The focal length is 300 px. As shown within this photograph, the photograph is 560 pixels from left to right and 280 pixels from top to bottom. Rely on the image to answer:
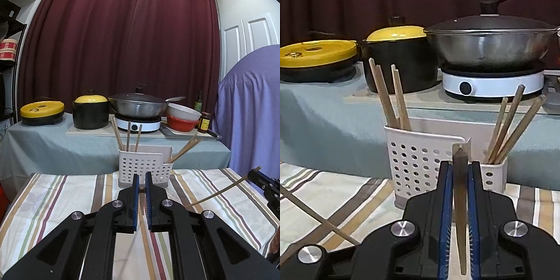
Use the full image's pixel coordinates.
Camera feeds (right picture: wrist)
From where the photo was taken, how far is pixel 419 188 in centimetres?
47.5

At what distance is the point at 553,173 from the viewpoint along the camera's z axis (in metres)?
0.528

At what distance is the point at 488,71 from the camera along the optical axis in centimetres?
61.1

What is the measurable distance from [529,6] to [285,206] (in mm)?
932

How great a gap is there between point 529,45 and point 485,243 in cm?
57.4

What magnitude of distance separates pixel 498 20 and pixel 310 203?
1.808ft

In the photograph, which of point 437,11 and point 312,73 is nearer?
point 312,73

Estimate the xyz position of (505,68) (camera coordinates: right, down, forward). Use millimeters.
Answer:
(180, -151, 603)

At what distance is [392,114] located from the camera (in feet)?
1.545

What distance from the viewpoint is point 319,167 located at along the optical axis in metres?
0.787

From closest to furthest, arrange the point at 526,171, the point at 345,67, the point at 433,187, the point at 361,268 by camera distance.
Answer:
the point at 361,268 < the point at 433,187 < the point at 526,171 < the point at 345,67

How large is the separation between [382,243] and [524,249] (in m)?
0.037

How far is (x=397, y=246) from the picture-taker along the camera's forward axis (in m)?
0.076

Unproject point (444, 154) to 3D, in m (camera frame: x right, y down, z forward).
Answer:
(0.034, 0.021, 0.421)

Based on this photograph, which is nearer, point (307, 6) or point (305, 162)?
point (305, 162)

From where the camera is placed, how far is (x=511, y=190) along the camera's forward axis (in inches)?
20.95

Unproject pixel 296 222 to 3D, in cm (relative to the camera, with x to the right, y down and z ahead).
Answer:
(-21.3, 14.6, 46.7)

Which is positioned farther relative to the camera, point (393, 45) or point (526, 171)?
point (393, 45)

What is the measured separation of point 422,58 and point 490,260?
0.733 metres

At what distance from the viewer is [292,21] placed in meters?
1.221

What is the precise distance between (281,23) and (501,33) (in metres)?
1.093

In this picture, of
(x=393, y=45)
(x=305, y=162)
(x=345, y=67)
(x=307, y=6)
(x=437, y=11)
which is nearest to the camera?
(x=393, y=45)

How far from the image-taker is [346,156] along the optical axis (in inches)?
28.36
